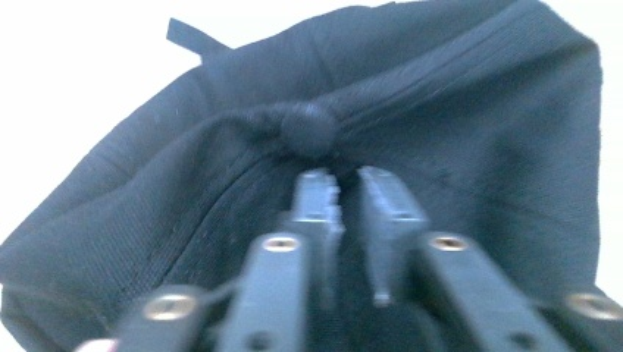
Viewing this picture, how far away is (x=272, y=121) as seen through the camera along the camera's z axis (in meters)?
0.116

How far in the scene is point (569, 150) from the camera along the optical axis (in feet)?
0.381

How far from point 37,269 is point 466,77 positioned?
0.156 meters

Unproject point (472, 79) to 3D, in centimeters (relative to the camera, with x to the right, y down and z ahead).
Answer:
(5.9, -3.6, 11.7)

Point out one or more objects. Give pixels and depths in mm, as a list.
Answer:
- dark fabric (472, 147): 127 mm

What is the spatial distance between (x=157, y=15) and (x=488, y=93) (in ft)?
0.634

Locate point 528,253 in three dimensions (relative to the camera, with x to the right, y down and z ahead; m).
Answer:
(0.076, 0.027, 0.110)

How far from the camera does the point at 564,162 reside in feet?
0.376

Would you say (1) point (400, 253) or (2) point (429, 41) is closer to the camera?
(1) point (400, 253)

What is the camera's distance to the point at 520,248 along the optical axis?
11.2 cm

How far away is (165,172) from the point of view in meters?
0.109

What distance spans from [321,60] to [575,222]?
111 millimetres

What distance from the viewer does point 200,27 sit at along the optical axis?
0.192m

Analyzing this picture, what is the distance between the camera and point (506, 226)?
11.7cm

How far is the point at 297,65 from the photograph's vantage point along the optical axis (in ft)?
0.455

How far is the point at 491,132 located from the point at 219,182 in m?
0.107

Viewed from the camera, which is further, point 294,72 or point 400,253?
point 294,72

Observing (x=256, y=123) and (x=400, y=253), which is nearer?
(x=400, y=253)
